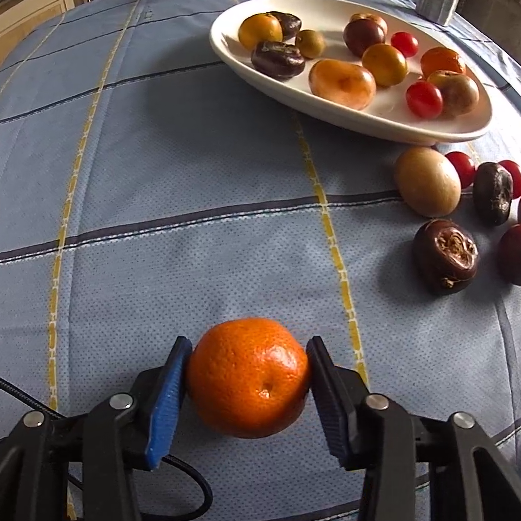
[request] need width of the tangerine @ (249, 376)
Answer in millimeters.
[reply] 43
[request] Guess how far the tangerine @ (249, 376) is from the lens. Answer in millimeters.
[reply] 91
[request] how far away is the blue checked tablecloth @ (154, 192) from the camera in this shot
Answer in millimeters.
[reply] 169
